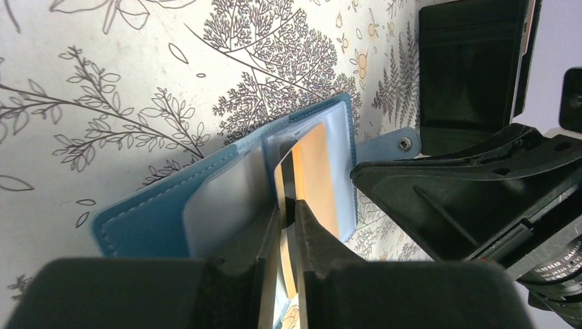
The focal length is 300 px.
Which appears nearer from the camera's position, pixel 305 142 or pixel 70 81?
pixel 70 81

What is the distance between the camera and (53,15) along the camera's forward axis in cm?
7.8

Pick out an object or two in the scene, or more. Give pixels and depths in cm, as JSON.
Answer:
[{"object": "credit card", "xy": [317, 171], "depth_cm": 16.6}]

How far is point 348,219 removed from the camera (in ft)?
0.68

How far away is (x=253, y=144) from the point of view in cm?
13.4

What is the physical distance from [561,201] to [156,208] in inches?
7.88

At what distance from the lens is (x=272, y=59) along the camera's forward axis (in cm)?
13.9

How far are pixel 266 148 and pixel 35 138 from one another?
82 millimetres

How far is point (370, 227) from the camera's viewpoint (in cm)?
25.8

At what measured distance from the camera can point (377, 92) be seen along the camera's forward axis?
22.6cm

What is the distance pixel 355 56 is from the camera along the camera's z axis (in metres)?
0.19

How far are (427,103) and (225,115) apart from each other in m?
0.24

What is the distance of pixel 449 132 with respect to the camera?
0.942ft

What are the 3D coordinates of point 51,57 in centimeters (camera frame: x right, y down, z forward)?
(-6.6, -3.0, 7.9)

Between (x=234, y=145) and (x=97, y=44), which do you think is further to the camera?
(x=234, y=145)

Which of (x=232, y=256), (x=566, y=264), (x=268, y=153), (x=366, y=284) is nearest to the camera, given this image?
(x=366, y=284)

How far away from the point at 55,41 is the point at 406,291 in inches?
4.02

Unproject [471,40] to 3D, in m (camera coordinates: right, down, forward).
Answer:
(0.148, -0.105, 0.242)
